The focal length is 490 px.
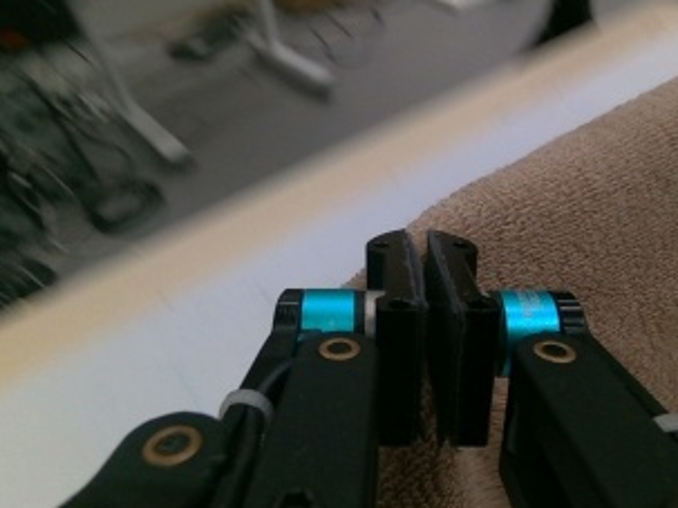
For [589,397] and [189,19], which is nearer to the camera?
[589,397]

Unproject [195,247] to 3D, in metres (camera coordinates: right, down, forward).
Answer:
(-0.107, -0.005, 0.374)

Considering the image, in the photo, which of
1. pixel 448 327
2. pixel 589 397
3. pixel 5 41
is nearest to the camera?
pixel 589 397

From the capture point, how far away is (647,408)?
6.1cm

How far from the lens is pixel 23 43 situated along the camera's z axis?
1362 millimetres

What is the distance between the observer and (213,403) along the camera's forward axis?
0.927 feet

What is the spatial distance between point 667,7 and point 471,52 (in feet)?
4.371

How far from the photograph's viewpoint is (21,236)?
4.523ft

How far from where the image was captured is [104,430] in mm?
282

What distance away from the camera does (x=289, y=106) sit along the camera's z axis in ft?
5.574

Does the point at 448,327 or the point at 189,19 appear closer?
the point at 448,327

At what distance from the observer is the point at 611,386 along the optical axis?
0.061 m

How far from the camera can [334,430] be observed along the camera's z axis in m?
0.056

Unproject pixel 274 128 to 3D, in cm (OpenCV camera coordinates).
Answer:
(-21.3, -41.4, 161.9)

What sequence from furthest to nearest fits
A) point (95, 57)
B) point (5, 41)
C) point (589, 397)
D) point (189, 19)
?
point (189, 19) > point (95, 57) > point (5, 41) > point (589, 397)

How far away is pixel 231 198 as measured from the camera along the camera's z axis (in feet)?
4.668

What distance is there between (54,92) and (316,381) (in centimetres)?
182.7

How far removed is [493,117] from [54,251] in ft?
4.275

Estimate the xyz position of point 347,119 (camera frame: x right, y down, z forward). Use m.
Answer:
(0.031, -0.442, 1.600)

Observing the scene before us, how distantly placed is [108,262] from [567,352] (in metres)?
1.396

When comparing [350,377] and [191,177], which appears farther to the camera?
[191,177]

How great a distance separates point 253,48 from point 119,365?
192.6cm
